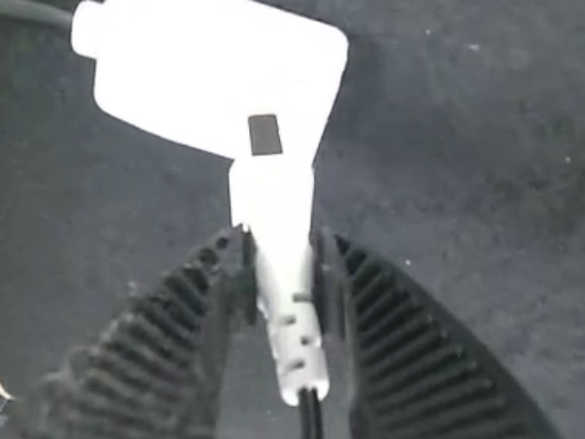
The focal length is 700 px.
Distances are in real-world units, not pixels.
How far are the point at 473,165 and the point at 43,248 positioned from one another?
12.5 cm

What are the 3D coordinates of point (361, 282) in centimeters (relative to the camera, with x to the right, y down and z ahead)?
(1.1, 1.0, 11.7)

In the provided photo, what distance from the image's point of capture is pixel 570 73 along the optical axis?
15.0 centimetres

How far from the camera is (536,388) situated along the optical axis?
0.22 metres

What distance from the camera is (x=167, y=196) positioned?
18.9cm

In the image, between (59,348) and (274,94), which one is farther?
(59,348)

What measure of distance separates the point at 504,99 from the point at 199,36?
70 mm

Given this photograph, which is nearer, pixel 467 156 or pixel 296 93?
pixel 296 93

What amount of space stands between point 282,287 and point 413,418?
0.04 metres

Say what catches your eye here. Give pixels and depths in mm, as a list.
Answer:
- white two-prong plug (290,331): 124 mm
- white outlet socket (202,77): 142 mm

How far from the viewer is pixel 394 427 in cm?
8.9

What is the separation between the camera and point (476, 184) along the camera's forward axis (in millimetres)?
173

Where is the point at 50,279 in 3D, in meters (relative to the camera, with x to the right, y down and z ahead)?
(-0.073, 0.018, 0.218)

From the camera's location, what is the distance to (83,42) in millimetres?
149

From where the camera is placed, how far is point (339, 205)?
0.601 ft

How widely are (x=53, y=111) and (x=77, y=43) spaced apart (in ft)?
0.10

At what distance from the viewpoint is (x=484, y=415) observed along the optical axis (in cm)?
8.9

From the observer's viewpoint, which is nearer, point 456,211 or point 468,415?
point 468,415
